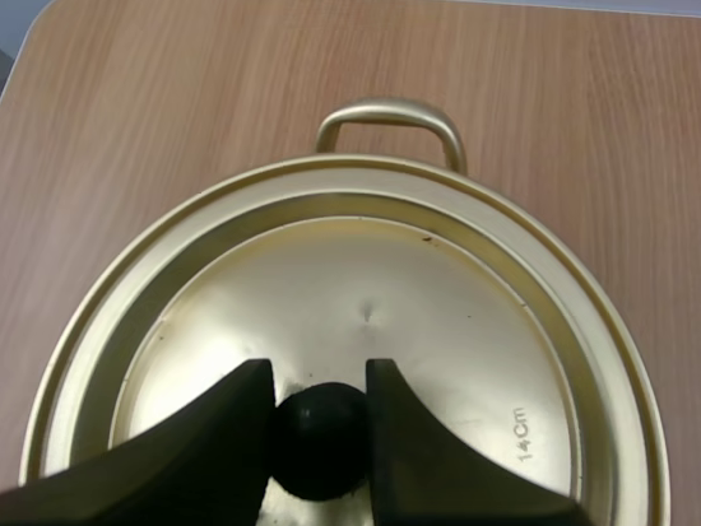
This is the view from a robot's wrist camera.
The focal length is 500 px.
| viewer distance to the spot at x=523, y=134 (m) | 0.246 |
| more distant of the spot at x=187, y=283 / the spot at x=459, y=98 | spot at x=459, y=98 |
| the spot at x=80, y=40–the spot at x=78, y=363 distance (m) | 0.238 |
